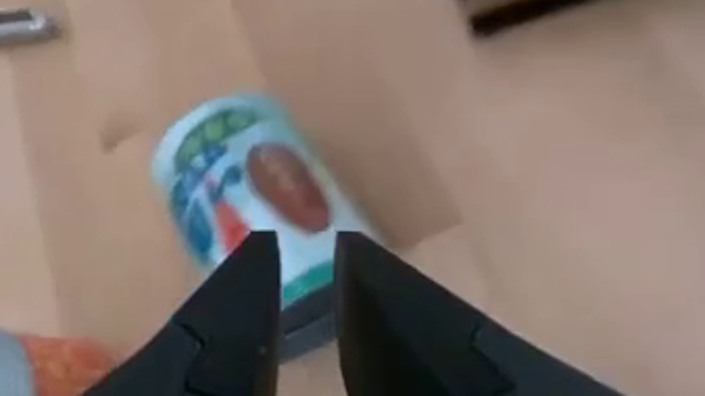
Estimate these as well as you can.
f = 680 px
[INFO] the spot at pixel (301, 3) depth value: 0.315 meters
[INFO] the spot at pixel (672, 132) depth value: 0.252 meters
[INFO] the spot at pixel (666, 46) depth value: 0.259 meters
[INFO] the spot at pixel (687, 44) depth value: 0.257 meters
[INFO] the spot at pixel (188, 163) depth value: 0.240 meters
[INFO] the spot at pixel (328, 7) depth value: 0.310 meters
